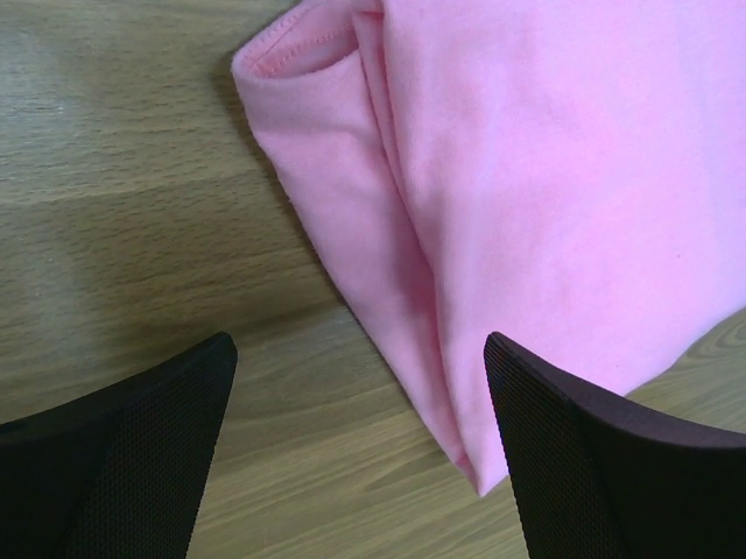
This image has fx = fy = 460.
Left of the end effector or right of it, where's the pink t-shirt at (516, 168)?
right

What is the projected distance from the fingertips to the pink t-shirt along the approach direction (millimeters)? No need to be exact.
42 mm

